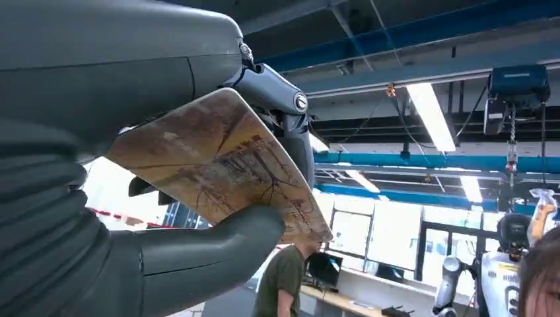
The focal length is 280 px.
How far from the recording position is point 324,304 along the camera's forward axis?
82.50 inches

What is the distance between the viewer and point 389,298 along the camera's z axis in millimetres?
2037

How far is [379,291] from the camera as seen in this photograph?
209.5 cm

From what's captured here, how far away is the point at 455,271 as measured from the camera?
1378 mm

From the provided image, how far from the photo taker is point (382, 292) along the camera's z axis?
2085 mm

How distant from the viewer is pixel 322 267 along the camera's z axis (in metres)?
2.315

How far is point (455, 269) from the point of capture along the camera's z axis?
137.5cm

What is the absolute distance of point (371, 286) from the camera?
7.041 ft
